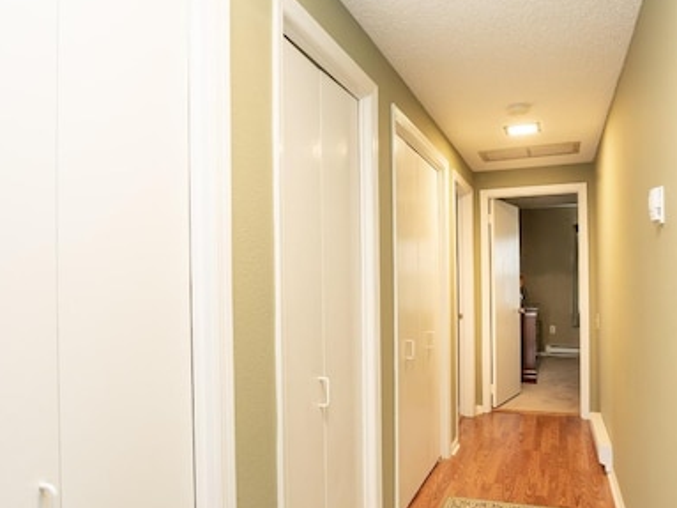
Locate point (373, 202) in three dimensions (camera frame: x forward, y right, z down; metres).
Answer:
(2.35, 0.17, -0.23)

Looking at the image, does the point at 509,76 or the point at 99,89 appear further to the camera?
the point at 509,76

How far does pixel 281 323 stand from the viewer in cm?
162

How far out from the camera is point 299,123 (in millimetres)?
1847

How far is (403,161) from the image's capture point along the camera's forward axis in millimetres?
3027

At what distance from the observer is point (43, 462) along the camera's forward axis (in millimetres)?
884

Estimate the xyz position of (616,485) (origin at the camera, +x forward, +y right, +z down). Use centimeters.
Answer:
(303, 171, 143)

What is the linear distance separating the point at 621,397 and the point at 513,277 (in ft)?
9.29

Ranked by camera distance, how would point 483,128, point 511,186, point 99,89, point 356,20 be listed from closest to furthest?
point 99,89 → point 356,20 → point 483,128 → point 511,186

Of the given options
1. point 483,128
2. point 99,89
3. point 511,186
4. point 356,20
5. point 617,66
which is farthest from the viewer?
point 511,186

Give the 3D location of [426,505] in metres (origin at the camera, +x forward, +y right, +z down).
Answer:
(3.04, 0.54, 1.54)

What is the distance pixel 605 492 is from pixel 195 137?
10.7ft

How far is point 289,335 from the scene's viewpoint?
1.70 m

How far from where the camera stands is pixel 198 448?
127 centimetres

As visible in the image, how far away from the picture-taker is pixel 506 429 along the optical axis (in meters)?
4.49

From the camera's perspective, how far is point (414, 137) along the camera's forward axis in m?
3.11

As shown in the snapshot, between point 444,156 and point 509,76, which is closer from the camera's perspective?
point 509,76

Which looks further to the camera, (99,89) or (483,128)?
(483,128)

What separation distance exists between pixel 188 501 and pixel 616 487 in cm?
285

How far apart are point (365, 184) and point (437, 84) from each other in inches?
39.6

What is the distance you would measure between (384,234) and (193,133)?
1359 mm

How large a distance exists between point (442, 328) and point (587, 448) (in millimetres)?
1571

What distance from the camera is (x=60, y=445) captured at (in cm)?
92
